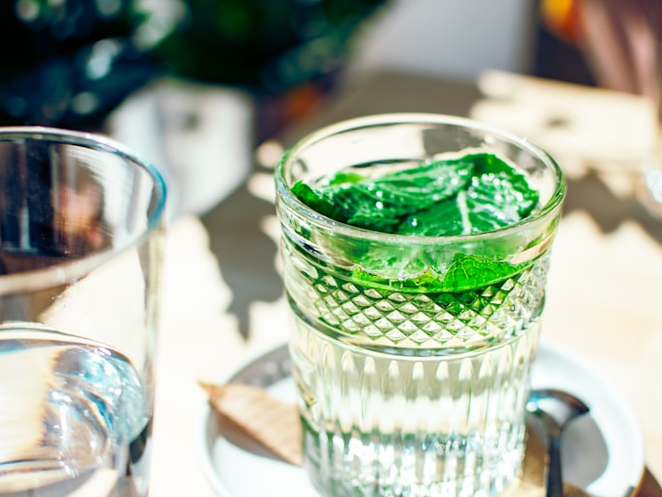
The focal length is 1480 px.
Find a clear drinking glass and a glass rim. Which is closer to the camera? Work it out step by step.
Clear drinking glass: at (408, 339), depth ≈ 42.5 cm
Glass rim: at (428, 121), depth ≈ 47.8 cm
Comparison: 42.5 < 47.8
Closer: clear drinking glass
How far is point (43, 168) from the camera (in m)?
0.42
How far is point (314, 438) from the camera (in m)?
0.46
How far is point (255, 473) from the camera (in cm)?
46.8
